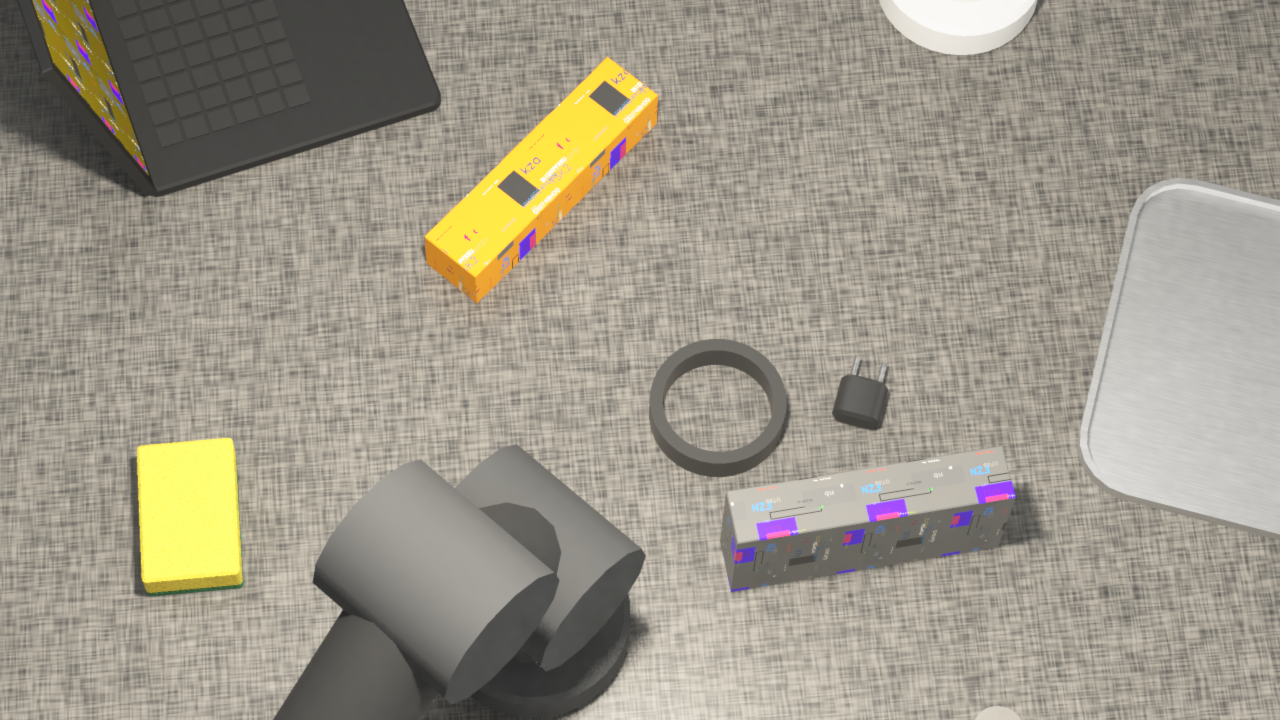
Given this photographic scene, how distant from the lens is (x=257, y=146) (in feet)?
6.92

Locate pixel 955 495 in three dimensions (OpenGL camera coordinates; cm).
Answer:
(20.5, -8.8, -192.1)

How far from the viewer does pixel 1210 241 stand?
6.893 feet

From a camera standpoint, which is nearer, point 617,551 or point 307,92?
point 617,551

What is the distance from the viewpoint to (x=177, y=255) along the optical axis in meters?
2.08

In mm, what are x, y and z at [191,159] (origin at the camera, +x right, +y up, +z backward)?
(-319, 143, -2102)

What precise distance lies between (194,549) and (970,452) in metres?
0.52

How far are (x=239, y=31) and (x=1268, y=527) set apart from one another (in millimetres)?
812

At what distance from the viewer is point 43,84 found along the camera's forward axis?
2139 mm

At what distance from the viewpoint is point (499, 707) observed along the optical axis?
1932 millimetres

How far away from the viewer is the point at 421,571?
1.68m

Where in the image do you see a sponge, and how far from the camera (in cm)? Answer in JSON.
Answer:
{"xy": [189, 517], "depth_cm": 196.8}

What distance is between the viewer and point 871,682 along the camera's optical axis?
195.9 cm

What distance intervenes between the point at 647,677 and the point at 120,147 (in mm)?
512

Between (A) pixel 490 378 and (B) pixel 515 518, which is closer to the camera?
(B) pixel 515 518

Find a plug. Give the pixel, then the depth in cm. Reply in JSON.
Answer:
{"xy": [861, 398], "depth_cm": 202.7}

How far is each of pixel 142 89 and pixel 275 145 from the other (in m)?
0.11

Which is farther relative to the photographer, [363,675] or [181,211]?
[181,211]

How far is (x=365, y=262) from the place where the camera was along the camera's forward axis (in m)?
2.08
